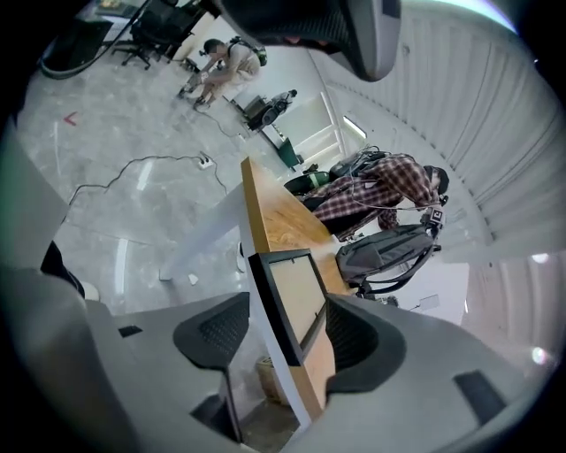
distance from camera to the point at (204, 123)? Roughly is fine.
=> approx. 56 in
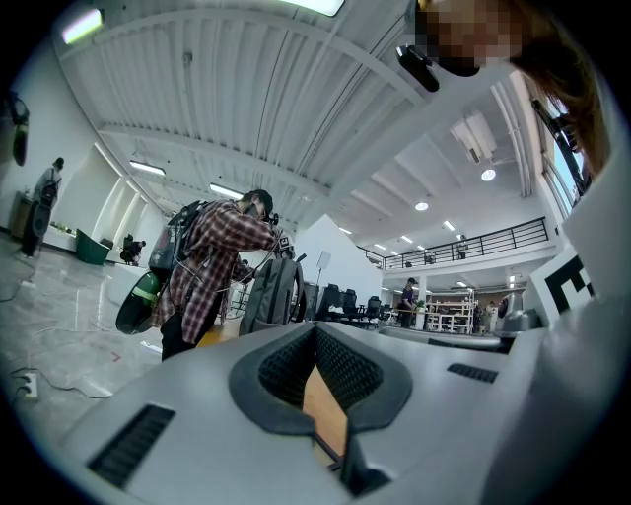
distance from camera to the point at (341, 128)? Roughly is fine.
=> approx. 64 in
